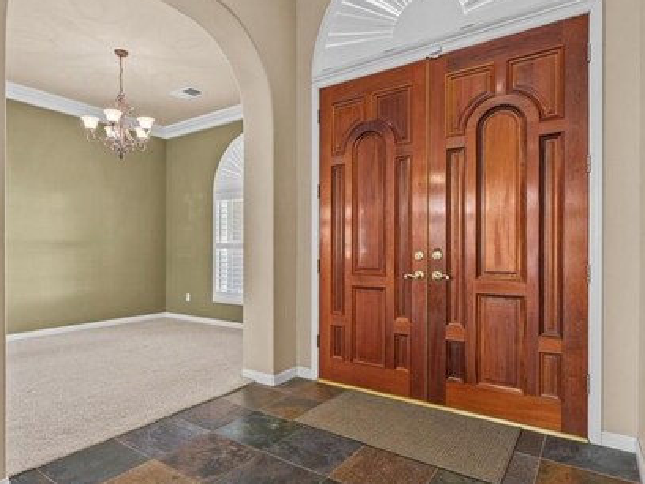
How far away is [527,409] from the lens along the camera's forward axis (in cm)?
253

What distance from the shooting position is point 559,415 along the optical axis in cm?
245

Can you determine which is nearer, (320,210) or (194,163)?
(320,210)

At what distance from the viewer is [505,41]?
2.62 meters

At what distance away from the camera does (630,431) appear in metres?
2.29

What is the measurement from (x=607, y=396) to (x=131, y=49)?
4890mm

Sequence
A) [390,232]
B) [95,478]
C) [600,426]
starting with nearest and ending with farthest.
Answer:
[95,478], [600,426], [390,232]

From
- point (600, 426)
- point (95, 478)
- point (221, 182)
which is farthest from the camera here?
point (221, 182)

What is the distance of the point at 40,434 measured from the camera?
2.27 metres

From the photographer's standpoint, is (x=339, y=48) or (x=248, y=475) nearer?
(x=248, y=475)

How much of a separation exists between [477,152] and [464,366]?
54.6 inches

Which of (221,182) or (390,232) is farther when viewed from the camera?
(221,182)

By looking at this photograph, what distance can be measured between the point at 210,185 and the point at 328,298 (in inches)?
147

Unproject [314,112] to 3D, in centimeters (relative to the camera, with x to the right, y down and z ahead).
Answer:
(-8, -105, 336)

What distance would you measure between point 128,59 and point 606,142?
14.5ft

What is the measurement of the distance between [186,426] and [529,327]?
2152 millimetres

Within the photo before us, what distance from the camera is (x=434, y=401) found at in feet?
9.28

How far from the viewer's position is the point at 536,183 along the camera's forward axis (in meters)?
2.51

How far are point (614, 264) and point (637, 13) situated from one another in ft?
4.28

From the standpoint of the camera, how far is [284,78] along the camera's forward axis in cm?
334

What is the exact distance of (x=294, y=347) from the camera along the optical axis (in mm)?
3417

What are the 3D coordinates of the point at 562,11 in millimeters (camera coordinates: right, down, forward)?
(1336, -1294, 2453)

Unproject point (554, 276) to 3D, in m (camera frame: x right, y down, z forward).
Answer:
(1.33, 0.21, 2.48)
